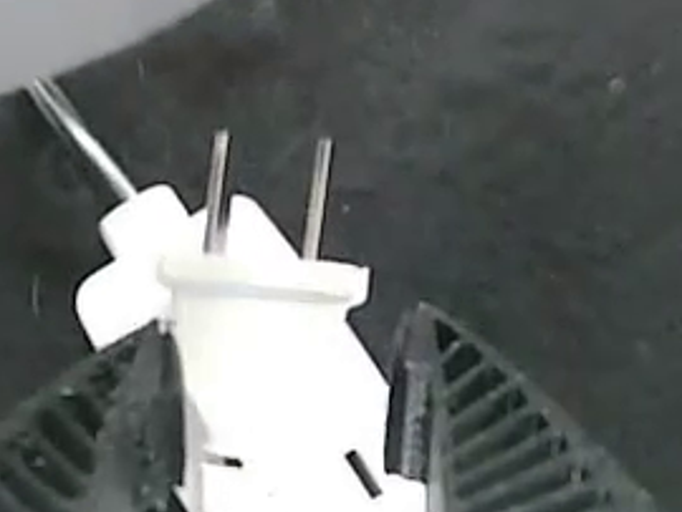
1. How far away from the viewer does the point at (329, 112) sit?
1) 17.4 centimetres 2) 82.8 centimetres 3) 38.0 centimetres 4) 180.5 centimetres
1)
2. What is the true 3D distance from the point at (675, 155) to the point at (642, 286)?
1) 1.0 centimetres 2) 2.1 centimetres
2)
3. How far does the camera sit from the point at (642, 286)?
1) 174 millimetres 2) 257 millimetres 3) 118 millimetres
1)
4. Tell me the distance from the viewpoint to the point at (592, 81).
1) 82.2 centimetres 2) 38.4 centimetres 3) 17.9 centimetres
3)
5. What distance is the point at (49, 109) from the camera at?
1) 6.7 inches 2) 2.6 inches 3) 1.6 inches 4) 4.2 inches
1)
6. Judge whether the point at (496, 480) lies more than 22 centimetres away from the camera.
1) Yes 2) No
2)
